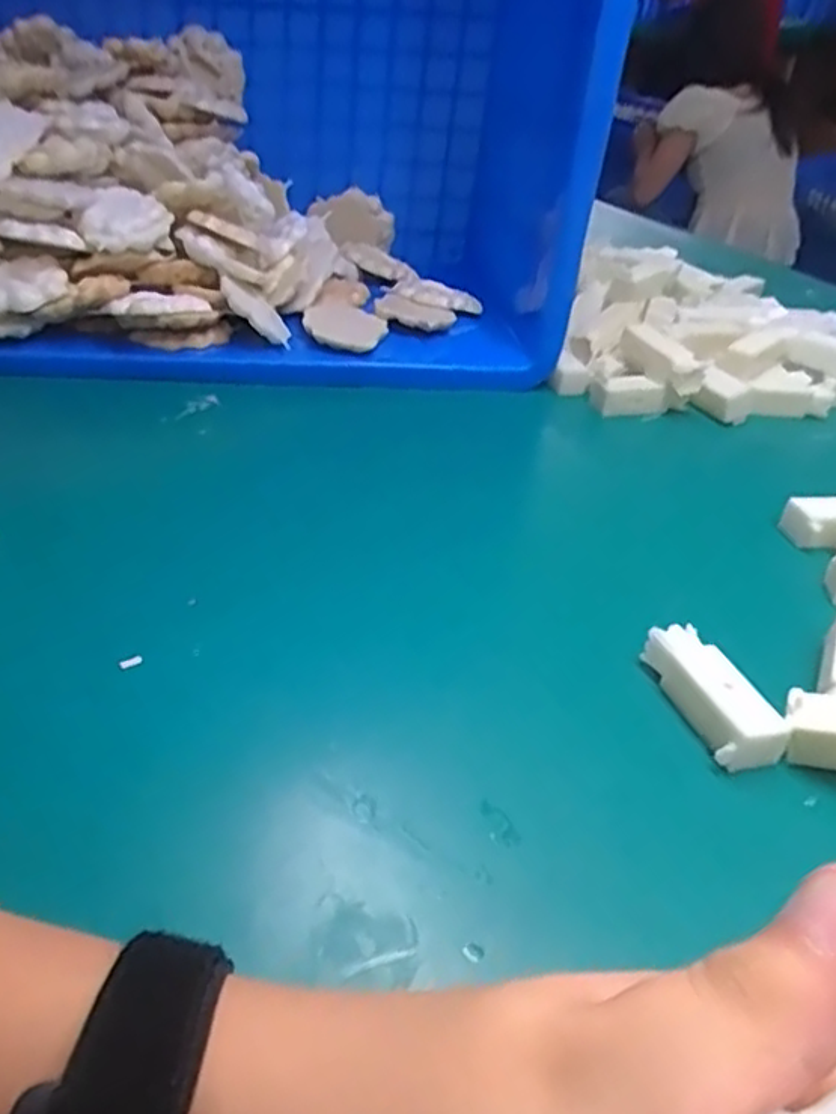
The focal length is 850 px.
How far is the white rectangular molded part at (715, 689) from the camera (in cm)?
32.8
